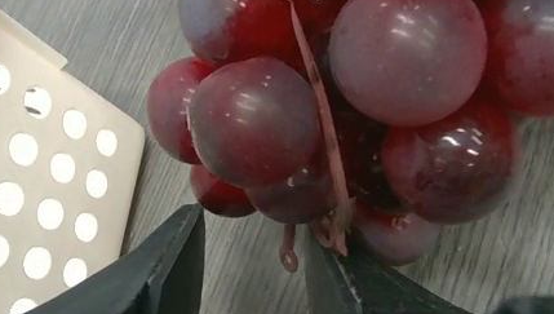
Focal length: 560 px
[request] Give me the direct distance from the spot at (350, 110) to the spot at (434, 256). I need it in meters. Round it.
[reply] Roughly 0.07m.
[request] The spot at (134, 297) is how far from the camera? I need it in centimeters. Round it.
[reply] Roughly 8cm.
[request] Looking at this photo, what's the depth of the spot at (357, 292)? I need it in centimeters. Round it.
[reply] Roughly 9cm.
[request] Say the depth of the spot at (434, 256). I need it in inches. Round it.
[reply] Roughly 6in.
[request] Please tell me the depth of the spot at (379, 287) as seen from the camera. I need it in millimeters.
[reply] Roughly 93mm.
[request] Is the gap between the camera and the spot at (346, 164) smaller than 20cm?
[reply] Yep.
